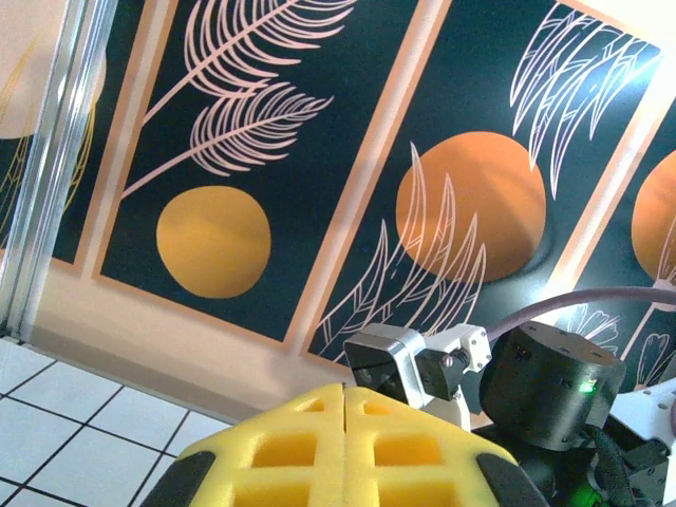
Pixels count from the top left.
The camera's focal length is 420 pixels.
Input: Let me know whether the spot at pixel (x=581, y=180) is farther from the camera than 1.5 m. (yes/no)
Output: no
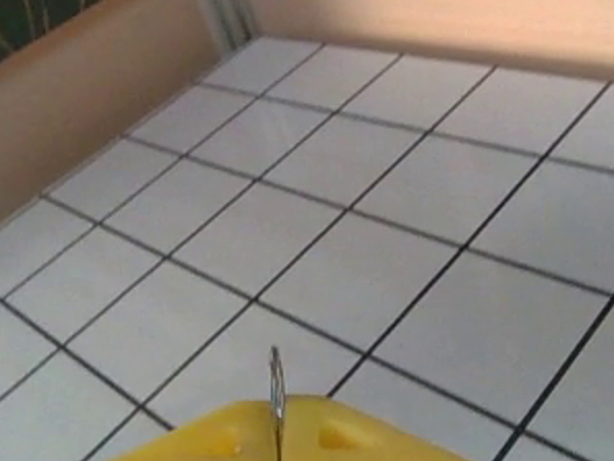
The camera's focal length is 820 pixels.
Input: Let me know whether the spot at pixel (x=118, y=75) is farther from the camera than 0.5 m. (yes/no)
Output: yes
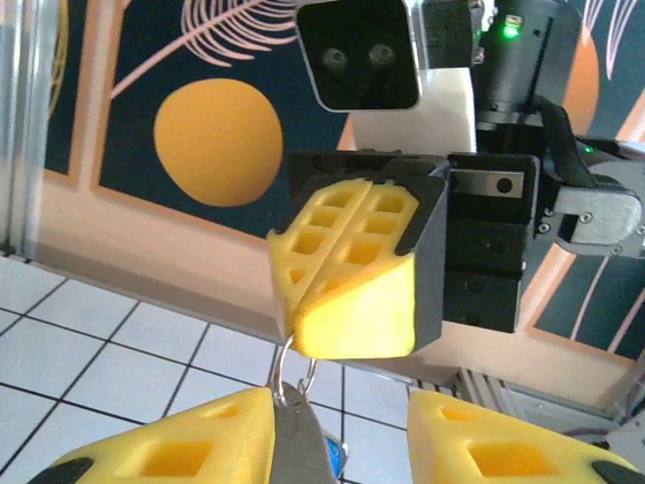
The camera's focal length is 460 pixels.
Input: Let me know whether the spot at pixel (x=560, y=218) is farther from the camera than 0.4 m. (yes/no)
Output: no
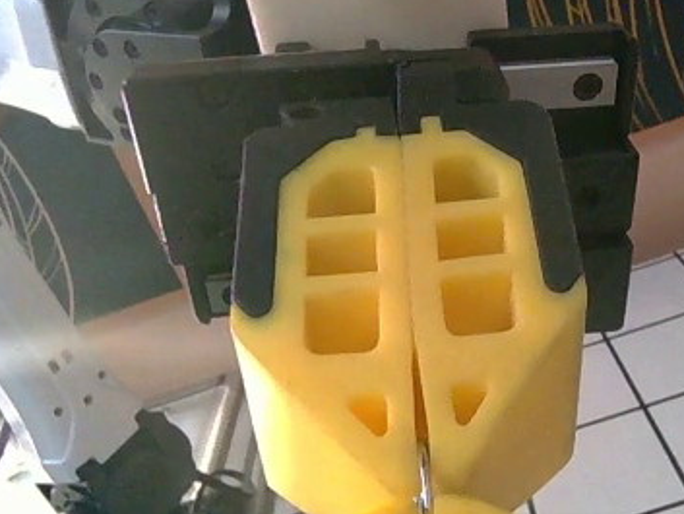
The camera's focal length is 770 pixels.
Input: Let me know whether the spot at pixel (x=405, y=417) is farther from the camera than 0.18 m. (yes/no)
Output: no
